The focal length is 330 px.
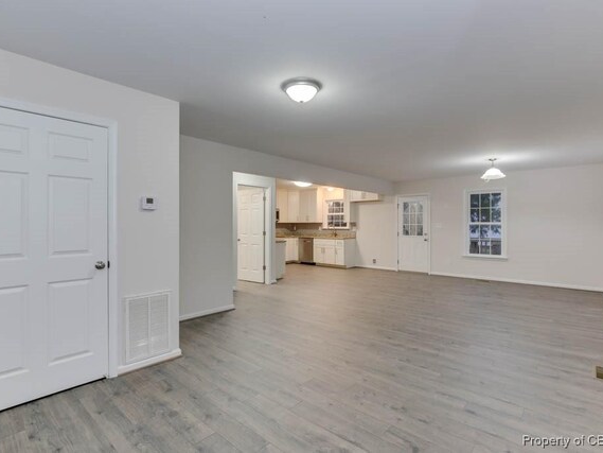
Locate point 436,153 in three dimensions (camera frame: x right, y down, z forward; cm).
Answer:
(217, -118, 531)

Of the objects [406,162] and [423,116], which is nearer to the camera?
[423,116]

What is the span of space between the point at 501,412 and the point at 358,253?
7510 millimetres

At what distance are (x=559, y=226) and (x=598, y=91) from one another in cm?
470

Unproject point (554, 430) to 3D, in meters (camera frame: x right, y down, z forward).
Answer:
(1.60, 1.28, 2.09)

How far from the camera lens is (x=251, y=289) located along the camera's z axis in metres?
6.46

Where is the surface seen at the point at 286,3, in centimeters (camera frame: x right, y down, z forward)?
(-8, -118, 173)

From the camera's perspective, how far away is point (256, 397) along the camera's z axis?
8.05ft

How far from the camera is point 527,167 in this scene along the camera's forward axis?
6.63 meters

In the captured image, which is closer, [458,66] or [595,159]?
[458,66]

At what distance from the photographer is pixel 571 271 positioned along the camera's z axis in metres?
6.55

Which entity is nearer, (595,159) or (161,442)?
(161,442)

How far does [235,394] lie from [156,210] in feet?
5.75

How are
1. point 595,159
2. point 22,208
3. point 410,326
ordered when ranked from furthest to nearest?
1. point 595,159
2. point 410,326
3. point 22,208

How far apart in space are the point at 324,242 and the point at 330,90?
715 cm

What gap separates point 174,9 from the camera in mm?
1794

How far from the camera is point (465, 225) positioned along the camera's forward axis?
783 centimetres

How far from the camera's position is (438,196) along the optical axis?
26.9ft

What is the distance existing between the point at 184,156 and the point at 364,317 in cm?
326

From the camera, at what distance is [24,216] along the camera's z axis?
7.60 feet

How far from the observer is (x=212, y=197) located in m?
4.62

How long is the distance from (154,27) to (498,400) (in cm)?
346

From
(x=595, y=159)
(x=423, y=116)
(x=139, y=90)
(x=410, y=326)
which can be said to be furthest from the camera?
(x=595, y=159)
